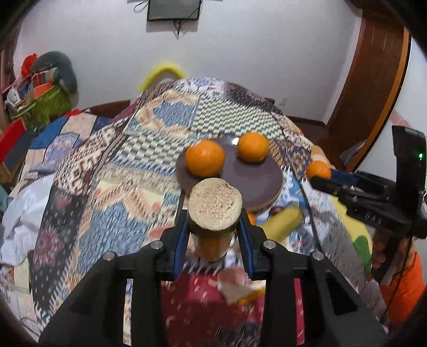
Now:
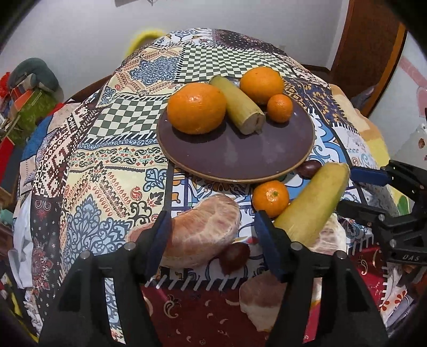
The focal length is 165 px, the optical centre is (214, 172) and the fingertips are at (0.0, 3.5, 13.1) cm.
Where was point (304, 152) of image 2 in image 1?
[272, 197]
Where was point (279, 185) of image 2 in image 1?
[252, 216]
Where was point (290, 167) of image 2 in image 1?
[260, 205]
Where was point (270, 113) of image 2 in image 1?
[254, 169]
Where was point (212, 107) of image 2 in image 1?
[215, 161]
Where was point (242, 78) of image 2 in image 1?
[240, 139]
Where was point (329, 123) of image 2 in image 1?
[299, 179]
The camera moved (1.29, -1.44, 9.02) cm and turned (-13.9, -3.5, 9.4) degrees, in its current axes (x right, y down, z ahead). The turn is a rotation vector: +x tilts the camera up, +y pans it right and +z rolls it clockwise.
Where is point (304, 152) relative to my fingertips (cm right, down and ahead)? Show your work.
Same point in image 1: (272, 197)
Lens distortion: too large to triangulate
Estimated depth ~ 15.1 cm
Right of the camera ~ 9.4 cm
Down from the camera ~ -2.0 cm
Offset = (right, down, depth) - fingertips = (9.4, -2.0, 15.1) - (0.0, 3.5, 13.1) = (9.4, -5.5, 2.0) cm
Between the fingers? no
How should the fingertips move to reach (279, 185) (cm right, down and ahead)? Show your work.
Same point in image 1: (252, 216)
Lens distortion: too large to triangulate
Estimated depth ~ 13.3 cm
Right of the camera ~ 5.6 cm
Down from the camera ~ 1.2 cm
Offset = (right, down, depth) - fingertips = (5.6, 1.2, 13.3) - (0.0, 3.5, 13.1) = (5.6, -2.3, 0.2) cm
Between the fingers? no
